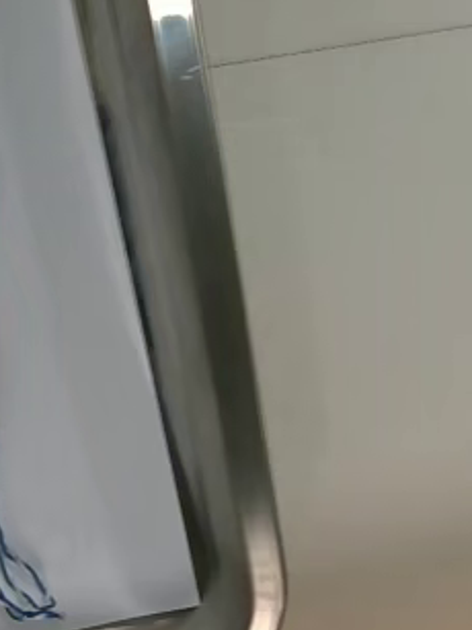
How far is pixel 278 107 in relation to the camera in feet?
0.794

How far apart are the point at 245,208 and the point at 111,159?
0.134 feet

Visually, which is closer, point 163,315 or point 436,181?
point 163,315

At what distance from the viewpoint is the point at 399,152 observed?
25.4 cm

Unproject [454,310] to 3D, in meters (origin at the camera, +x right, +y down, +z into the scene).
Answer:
(0.068, 0.000, 0.264)

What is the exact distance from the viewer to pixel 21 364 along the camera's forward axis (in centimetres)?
22.4

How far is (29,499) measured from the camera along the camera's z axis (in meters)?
0.227

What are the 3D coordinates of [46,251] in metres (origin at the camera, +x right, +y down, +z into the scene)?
(-0.052, -0.017, 0.224)

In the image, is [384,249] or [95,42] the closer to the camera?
[95,42]

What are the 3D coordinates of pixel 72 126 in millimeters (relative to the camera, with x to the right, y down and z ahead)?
(-44, -50, 224)

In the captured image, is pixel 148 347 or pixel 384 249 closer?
pixel 148 347

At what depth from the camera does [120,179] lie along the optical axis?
22.8 cm

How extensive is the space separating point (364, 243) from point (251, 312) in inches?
1.58

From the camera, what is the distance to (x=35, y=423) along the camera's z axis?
0.742ft

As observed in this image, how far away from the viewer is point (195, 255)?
206 millimetres

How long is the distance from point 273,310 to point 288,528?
0.227ft

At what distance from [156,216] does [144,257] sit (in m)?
0.013

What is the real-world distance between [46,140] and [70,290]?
0.040 meters

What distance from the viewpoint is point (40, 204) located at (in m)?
0.223

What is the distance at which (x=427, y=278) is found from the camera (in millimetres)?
261

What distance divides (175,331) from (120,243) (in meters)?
0.030
